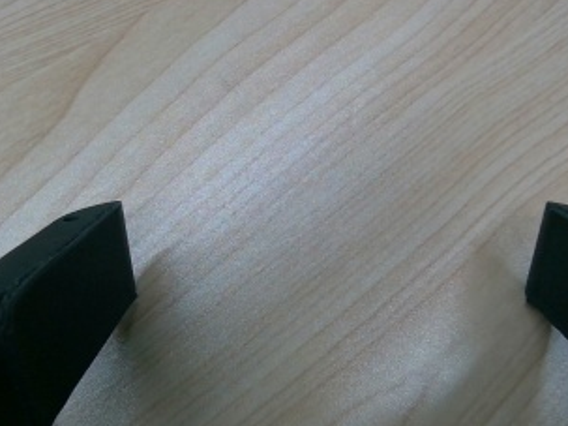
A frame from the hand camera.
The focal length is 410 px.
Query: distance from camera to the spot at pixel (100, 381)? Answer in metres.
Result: 0.089 m
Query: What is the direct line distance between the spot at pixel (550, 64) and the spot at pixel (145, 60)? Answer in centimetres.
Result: 12.5 cm
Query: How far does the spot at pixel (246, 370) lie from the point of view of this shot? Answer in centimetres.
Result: 8.9 cm
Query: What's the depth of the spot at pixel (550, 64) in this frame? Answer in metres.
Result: 0.123 m
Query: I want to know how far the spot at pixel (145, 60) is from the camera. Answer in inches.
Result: 5.0 in
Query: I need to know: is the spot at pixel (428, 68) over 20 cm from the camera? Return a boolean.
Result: false
